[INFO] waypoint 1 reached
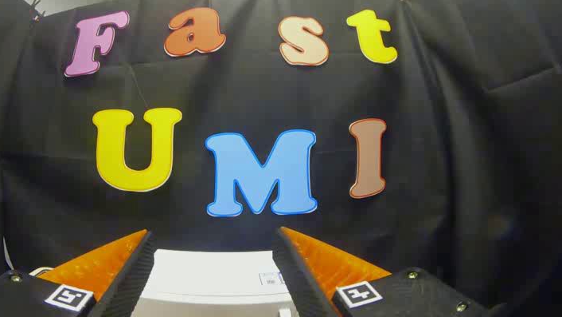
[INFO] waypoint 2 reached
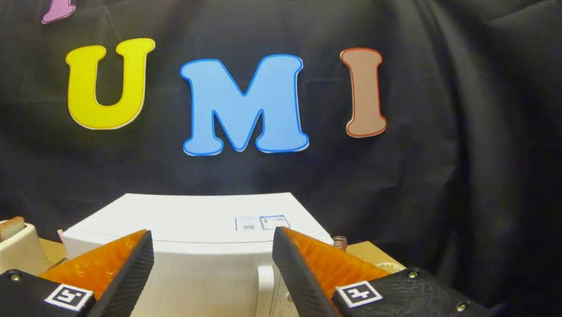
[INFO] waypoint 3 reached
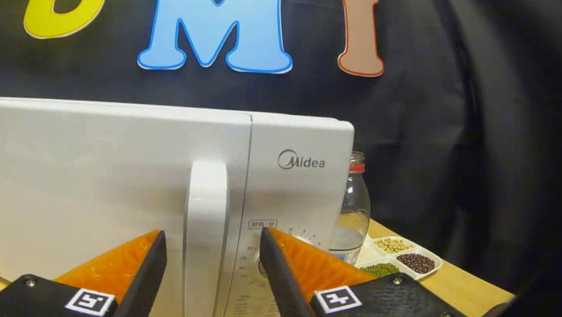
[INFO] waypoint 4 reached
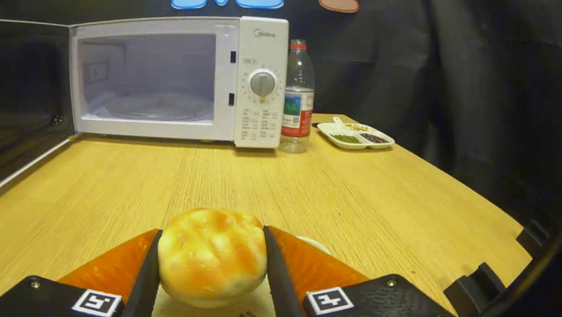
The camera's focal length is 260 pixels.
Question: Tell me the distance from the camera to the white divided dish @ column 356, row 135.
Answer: 573 mm

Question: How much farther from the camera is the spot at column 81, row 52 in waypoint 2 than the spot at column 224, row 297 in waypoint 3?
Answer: 368 mm

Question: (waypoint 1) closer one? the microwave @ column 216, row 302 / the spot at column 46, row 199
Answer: the microwave @ column 216, row 302

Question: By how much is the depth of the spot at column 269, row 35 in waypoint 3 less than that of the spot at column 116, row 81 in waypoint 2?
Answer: 90 mm

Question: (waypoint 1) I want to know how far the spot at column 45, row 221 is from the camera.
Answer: 582 mm

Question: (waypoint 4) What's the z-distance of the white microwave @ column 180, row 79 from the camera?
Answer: 437 mm

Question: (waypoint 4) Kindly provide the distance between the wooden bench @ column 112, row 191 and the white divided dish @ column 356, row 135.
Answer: 493 mm

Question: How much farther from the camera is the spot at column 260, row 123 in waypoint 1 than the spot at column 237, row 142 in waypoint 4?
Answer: 326 mm

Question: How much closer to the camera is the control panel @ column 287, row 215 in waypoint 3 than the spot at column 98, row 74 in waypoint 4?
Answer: 214 mm

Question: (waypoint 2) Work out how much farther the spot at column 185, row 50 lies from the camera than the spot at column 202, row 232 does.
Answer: 247 mm

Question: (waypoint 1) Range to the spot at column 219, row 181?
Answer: 726 mm

